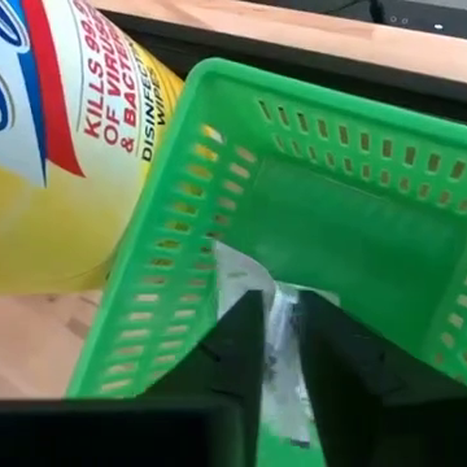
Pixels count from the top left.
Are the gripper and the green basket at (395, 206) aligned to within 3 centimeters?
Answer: No
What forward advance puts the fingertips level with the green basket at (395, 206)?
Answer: Looking down the gripper's axis, the fingertips are behind the green basket at (395, 206) by 5.8 centimeters.
